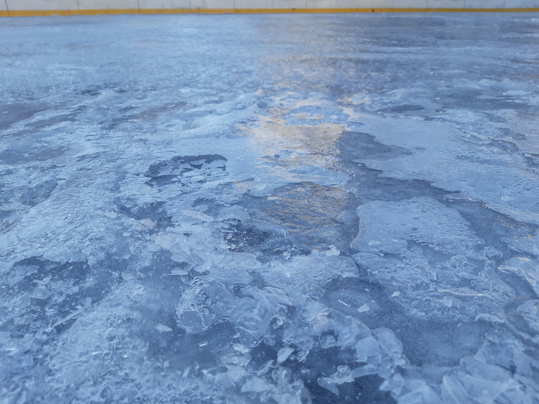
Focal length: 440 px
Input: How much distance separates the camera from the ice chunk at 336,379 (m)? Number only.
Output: 1.13
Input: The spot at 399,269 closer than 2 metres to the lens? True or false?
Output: True.
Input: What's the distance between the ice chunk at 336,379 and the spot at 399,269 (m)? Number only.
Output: 0.47
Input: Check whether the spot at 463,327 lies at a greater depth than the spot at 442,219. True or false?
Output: False.
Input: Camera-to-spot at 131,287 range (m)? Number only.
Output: 1.39
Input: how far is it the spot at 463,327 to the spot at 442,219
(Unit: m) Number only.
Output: 0.54
